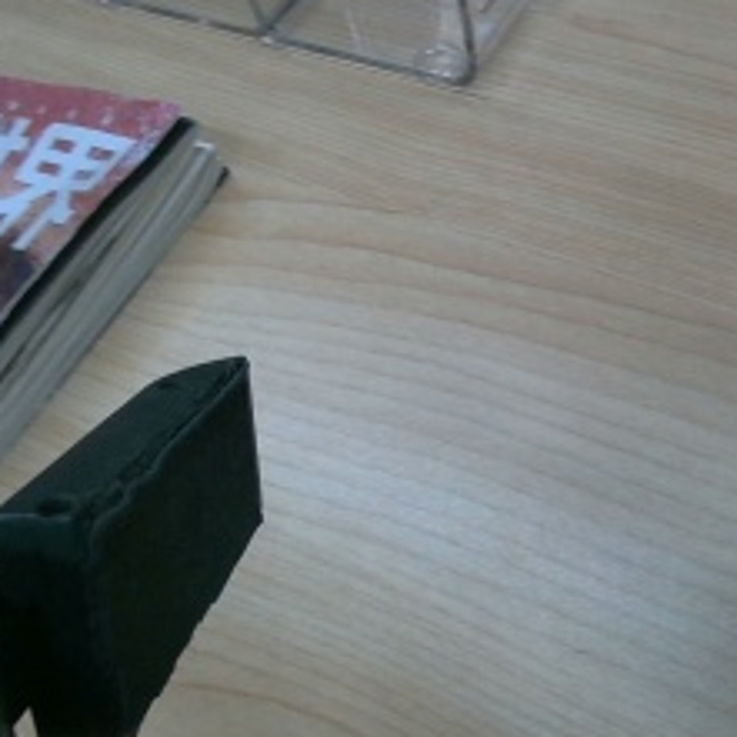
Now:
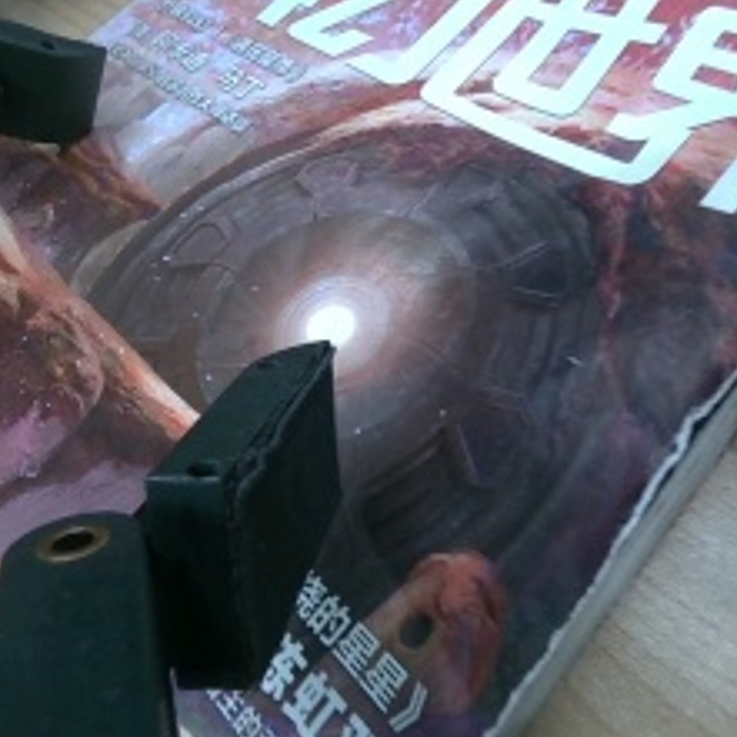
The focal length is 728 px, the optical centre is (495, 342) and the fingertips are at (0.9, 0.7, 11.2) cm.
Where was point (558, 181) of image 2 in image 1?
out of view
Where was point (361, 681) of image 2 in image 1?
out of view
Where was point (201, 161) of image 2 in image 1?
out of view
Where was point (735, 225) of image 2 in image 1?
[21, 256]
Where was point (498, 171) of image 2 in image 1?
out of view
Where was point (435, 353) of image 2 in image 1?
out of view
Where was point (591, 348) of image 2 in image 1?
out of view
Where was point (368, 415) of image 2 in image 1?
out of view
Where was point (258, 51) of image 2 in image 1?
out of view
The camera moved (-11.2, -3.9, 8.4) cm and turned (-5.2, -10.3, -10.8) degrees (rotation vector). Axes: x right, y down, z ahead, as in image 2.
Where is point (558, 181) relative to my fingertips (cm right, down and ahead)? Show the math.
In image 1: out of view, so can't triangulate
Depth by eye ≈ 12.7 cm
Right of the camera = (x - centre x) * depth / focal length = (558 - 495) * 12.7 / 728 = 1.1 cm
Down from the camera = (y - centre y) * depth / focal length = (181 - 342) * 12.7 / 728 = -2.8 cm
Offset = (right, down, depth) - fingertips = (1.1, -2.8, 12.7) - (0.9, 0.7, 11.2) = (0.2, -3.5, 1.5) cm
Between the fingers? no
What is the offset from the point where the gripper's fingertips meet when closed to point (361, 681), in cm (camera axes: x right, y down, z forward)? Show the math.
In image 1: out of view, so can't triangulate
Depth by eye ≈ 9.5 cm
Right of the camera = (x - centre x) * depth / focal length = (361 - 495) * 9.5 / 728 = -1.7 cm
Down from the camera = (y - centre y) * depth / focal length = (681 - 342) * 9.5 / 728 = 4.4 cm
Offset = (right, down, depth) - fingertips = (-1.7, 4.4, 9.5) - (0.9, 0.7, 11.2) = (-2.6, 3.7, -1.7) cm
Between the fingers? no
